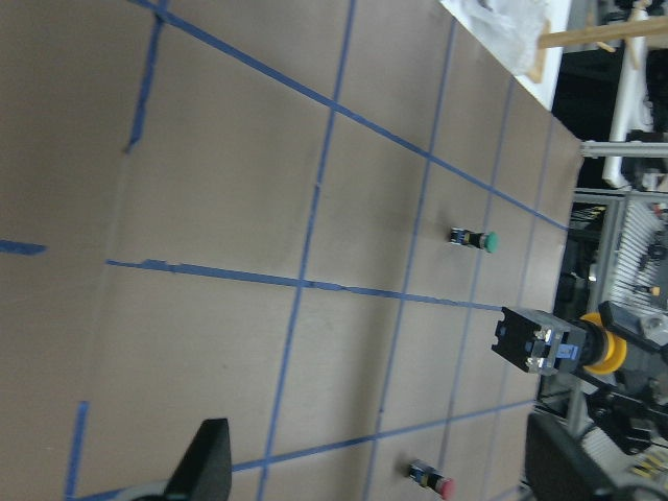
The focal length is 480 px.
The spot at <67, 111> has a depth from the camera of 42cm.
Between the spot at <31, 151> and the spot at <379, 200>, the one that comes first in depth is the spot at <31, 151>.
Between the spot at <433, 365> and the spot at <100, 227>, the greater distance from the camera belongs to the spot at <433, 365>.
